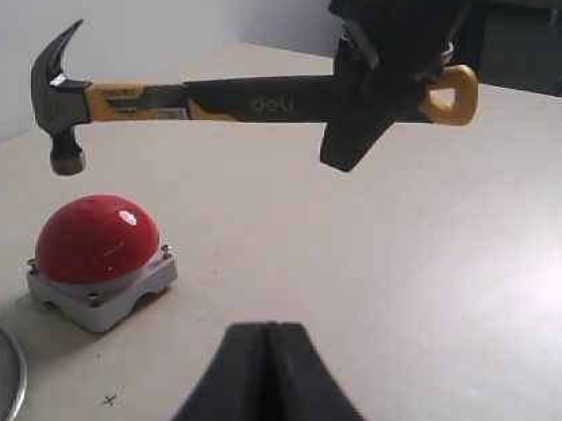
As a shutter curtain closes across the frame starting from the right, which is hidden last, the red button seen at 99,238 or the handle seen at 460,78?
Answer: the red button
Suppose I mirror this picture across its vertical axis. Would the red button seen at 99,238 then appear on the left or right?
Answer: right
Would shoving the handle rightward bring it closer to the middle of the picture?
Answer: no
